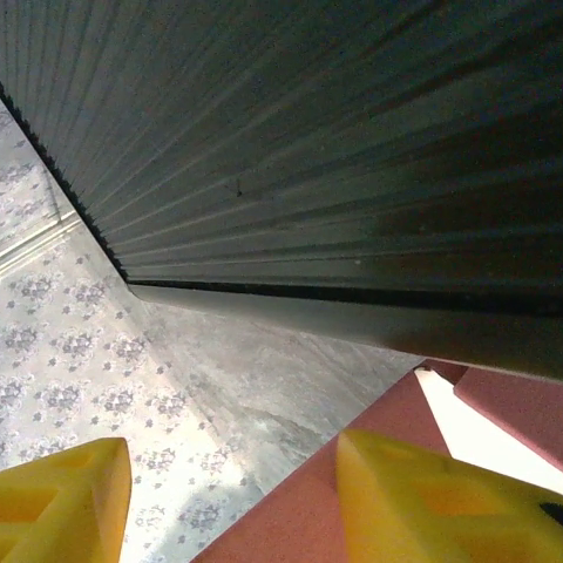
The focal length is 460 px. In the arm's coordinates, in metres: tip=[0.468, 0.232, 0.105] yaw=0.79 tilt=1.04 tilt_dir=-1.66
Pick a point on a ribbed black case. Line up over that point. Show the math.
Ribbed black case: at (344, 141)
Going straight down, the gripper lands at: (306, 394)
Error right in the image ≈ -0.007 m (as if seen from straight overhead; perspective puts the point's pixel right of the landing spot)
Error up in the image ≈ 0.066 m
Image right, in the arm's axes = (cos(yaw), sin(yaw)) = (cos(0.79), sin(0.79)) = (0.704, 0.710)
Image up, in the arm's axes = (-sin(yaw), cos(yaw)) = (-0.710, 0.704)
Move = error right × image right + error up × image up = -0.007 × (0.704, 0.710) + 0.066 × (-0.710, 0.704) = (-0.052, 0.041) m
New position = tip + move = (0.468, 0.232) + (-0.052, 0.041) = (0.416, 0.273) m
Distance to move = √((-0.052)² + 0.041²) = 0.066 m
Lined up before moving (within 0.02 m)? 0.066 ≥ 0.02, so no
